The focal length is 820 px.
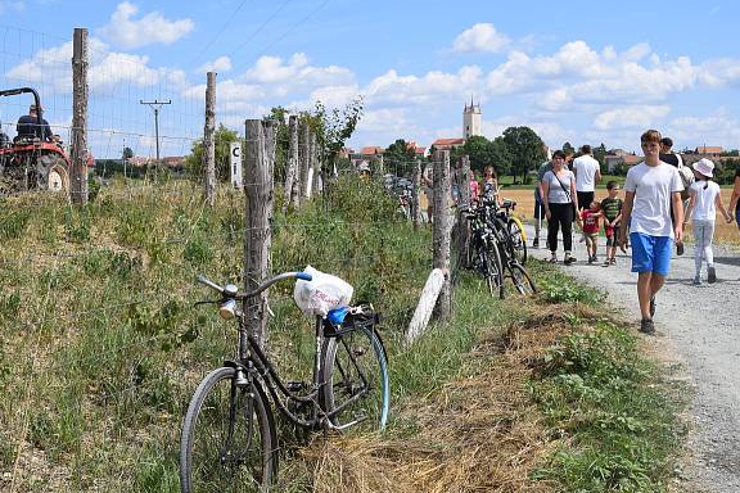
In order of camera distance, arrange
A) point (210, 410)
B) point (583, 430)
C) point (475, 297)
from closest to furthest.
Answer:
point (210, 410), point (583, 430), point (475, 297)

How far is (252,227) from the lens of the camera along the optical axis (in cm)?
487

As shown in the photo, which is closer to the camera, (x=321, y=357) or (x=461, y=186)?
(x=321, y=357)

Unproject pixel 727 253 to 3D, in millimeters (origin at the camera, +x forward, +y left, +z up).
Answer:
(16195, -6948, -140)

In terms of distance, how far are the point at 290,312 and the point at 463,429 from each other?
7.96ft

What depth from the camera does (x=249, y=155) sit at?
485 centimetres

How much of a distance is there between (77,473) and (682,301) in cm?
789

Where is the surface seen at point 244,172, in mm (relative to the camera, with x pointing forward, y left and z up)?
(4933, 752, 443)

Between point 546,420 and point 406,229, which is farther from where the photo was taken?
point 406,229

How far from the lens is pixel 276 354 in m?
6.41

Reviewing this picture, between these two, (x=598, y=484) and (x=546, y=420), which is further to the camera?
(x=546, y=420)

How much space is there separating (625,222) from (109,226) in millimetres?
5751

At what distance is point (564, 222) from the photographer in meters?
13.5

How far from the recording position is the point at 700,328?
8.57m

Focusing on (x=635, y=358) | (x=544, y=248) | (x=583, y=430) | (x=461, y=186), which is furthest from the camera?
(x=544, y=248)

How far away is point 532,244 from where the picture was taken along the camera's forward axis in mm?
17234

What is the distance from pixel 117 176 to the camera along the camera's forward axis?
12.0m

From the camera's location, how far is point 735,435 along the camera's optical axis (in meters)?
5.49

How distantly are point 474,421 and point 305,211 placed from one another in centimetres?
690

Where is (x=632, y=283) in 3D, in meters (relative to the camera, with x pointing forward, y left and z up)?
(11.47, -3.63, -0.51)

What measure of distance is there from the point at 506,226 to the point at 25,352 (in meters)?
6.76

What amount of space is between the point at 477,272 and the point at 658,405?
4.60 m

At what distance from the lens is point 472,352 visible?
734cm
